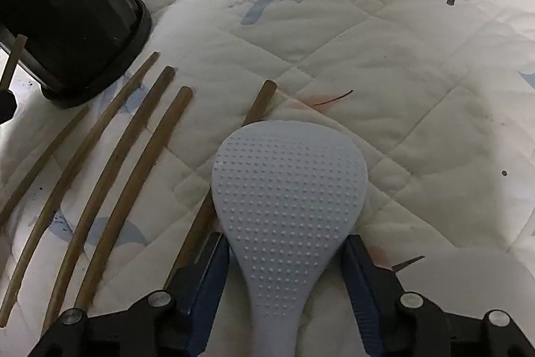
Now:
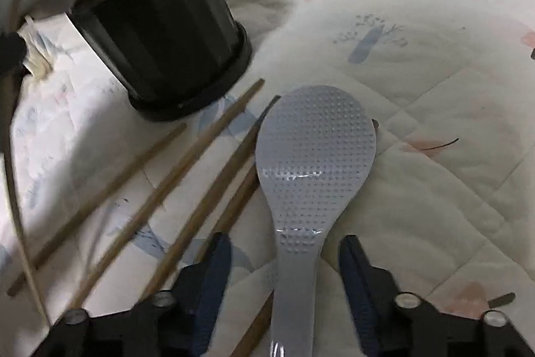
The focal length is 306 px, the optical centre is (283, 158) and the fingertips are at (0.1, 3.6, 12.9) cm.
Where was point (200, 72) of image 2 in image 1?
[101, 55]
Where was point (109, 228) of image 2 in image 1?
[30, 219]
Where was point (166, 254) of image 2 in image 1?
[73, 236]
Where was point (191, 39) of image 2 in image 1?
[85, 24]
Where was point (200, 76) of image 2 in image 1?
[100, 59]
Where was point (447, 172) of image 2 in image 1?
[342, 127]
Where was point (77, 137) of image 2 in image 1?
[3, 135]
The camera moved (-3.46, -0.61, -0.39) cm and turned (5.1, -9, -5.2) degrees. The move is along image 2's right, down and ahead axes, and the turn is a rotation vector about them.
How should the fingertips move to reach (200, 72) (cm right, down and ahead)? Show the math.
In image 1: (101, 55)
Lens distortion: too large to triangulate
Estimated depth ≈ 20.0 cm
Right of the camera ≈ -5.7 cm
Down from the camera ≈ -6.0 cm
Offset = (right, down, depth) - fingertips = (-5.7, -6.0, 20.0) - (0.1, 3.6, 12.9) = (-5.8, -9.6, 7.1) cm
Between the fingers? no
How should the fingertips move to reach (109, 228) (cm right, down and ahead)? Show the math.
In image 1: (30, 219)
Lens distortion: too large to triangulate
Estimated depth ≈ 18.3 cm
Right of the camera ≈ -12.0 cm
Down from the camera ≈ 4.8 cm
Offset = (right, down, depth) - fingertips = (-12.0, 4.8, 18.3) - (0.1, 3.6, 12.9) = (-12.1, 1.2, 5.4) cm
Between the fingers? no
